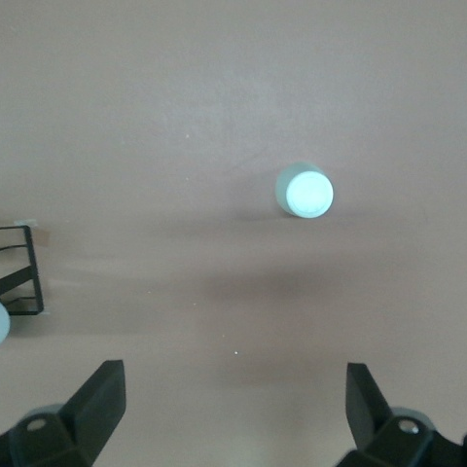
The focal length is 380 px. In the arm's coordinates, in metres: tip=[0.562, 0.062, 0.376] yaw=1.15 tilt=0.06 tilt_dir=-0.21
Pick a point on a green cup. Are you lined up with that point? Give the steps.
Green cup: at (305, 191)
Going straight down, the gripper lands at: (250, 231)
Error right in the image: about 0.068 m
Error up in the image: about 0.061 m
Image right, in the arm's axes = (cos(yaw), sin(yaw)) = (cos(1.15), sin(1.15)) = (0.408, 0.913)
Image up, in the arm's axes = (-sin(yaw), cos(yaw)) = (-0.913, 0.408)
Move = error right * image right + error up * image up = 0.068 * (0.408, 0.913) + 0.061 * (-0.913, 0.408) = (-0.028, 0.087) m
Goal = tip + move = (0.562, 0.062) + (-0.028, 0.087) = (0.534, 0.149) m
Distance to move = sqrt((-0.028)^2 + 0.087^2) = 0.091 m
Lined up (within 0.02 m)? 0.091 >= 0.02, so no
